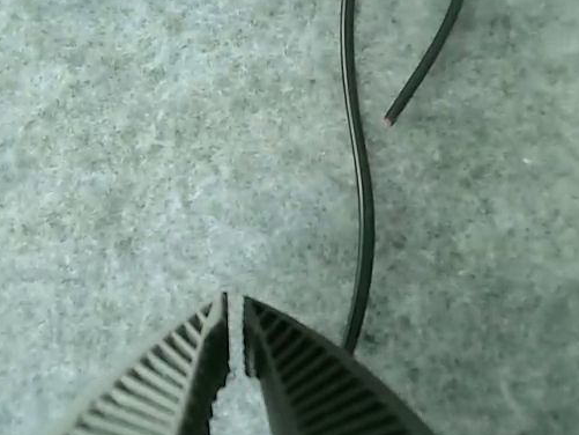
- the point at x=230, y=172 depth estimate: 14.7 cm
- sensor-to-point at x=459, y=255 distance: 13.7 cm
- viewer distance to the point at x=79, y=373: 14.6 cm
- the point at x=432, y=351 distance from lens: 13.4 cm
